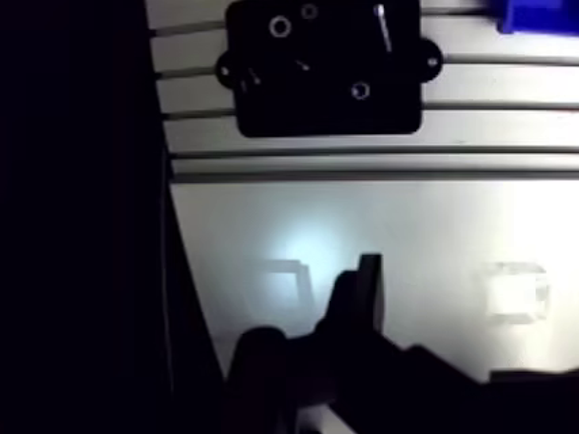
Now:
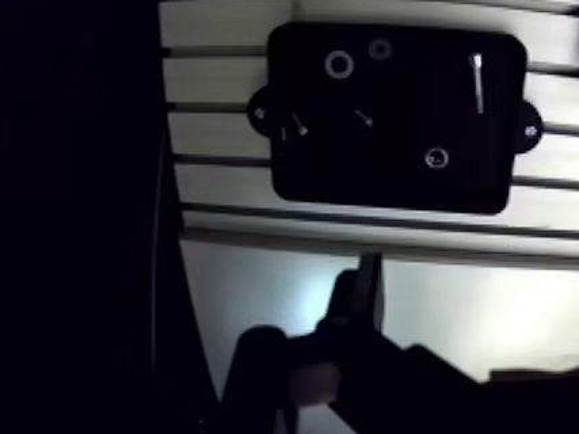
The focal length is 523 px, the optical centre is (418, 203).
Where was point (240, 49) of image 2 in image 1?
[206, 24]
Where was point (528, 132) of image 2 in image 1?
[430, 63]
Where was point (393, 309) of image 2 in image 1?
[344, 226]
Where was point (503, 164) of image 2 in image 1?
[413, 91]
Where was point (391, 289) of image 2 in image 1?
[339, 208]
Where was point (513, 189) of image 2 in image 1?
[425, 112]
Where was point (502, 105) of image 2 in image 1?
[406, 43]
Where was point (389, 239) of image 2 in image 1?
[338, 165]
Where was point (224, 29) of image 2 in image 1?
[194, 10]
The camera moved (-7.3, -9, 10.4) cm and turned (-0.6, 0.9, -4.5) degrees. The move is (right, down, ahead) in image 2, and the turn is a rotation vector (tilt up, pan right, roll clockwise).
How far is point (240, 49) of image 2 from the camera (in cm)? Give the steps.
Match in image 1: (206, 24)
Lens distortion: too large to triangulate
Depth by eye ≈ 40.4 cm
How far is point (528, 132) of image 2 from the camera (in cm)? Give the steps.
Match in image 1: (430, 63)
Lens distortion: small
With the camera's turn undone = (430, 63) rotated by (0.6, -0.9, 4.5) degrees = (433, 58)
Parallax in x = 433 - 528 = -95 px
Pixels from centre = 433 - 418 = 15 px
Depth = (focal length · move right - pixels from centre · move ahead) / parallax = (523 · (-7.3) - 15 · 10.4) / (-95) = (-3817.9 - 156) / (-95) = -3973.9 / (-95) = 41.8 cm
